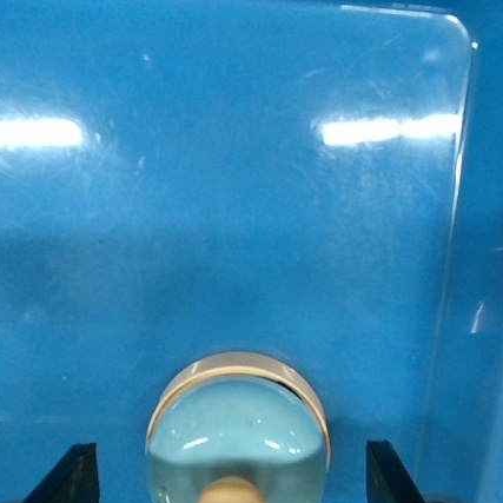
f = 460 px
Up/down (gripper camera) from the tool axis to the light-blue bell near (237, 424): Up
